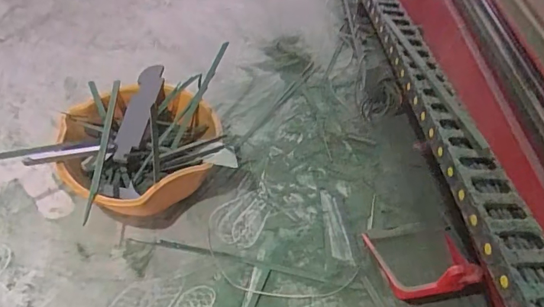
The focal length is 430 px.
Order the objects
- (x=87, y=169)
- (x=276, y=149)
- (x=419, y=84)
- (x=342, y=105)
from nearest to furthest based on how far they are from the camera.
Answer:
1. (x=419, y=84)
2. (x=87, y=169)
3. (x=276, y=149)
4. (x=342, y=105)

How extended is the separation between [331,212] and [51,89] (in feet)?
3.85

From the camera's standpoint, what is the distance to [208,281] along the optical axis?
47.25 inches

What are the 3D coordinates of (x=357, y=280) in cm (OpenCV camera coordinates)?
(24.2, 36.0, 121.9)

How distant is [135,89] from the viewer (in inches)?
55.74

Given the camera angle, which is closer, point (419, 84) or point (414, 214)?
point (419, 84)

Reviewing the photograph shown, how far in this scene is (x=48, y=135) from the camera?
1.50 m

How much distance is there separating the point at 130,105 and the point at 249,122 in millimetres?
439

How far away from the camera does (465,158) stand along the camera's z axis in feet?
3.11

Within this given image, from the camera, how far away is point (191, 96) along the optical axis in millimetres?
1427

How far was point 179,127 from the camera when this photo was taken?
144.8 centimetres

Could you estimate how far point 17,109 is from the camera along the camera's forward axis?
1558 mm

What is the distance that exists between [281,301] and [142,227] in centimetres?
48.1

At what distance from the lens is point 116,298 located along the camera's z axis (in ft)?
3.77

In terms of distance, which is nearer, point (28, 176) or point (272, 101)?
point (28, 176)

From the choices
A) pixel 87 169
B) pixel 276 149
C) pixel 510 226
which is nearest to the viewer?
pixel 510 226

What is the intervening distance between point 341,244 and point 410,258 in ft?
0.66

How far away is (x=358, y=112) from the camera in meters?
1.64

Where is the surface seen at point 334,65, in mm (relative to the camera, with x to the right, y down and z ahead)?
(266, -374, 1832)

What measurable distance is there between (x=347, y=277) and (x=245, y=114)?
722 millimetres

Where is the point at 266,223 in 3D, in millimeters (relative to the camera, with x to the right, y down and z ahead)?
(-15, 215, 1319)

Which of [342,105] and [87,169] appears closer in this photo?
[87,169]

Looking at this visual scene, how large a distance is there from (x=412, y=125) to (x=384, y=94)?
15.5 cm
